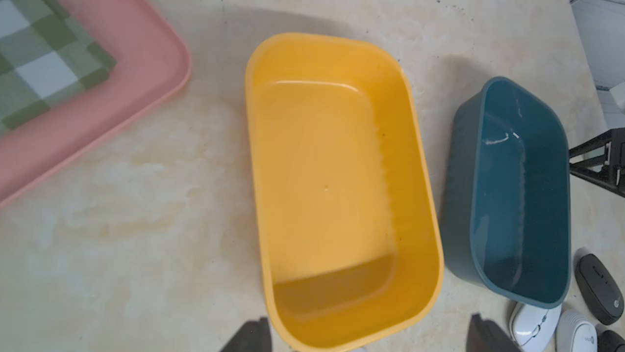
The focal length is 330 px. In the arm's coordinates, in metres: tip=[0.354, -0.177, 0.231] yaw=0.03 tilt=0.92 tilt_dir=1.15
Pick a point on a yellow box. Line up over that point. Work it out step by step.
Yellow box: at (347, 218)
Going straight down, the gripper lands at: (232, 284)
Gap right in the image: about 0.103 m
Gap up in the image: about 0.054 m
Image right, in the arm's axes = (cos(yaw), sin(yaw)) = (cos(0.03), sin(0.03)) = (1.000, 0.030)
Image up, in the arm's axes = (-sin(yaw), cos(yaw)) = (-0.030, 1.000)
Move = gap right * image right + gap up * image up = 0.103 * (1.000, 0.030) + 0.054 * (-0.030, 1.000) = (0.101, 0.057) m
Target = tip + move = (0.354, -0.177) + (0.101, 0.057) = (0.455, -0.120) m
Length of the move = sqrt(0.101^2 + 0.057^2) = 0.116 m
Lined up before moving (within 0.02 m)? 0.116 >= 0.02, so no
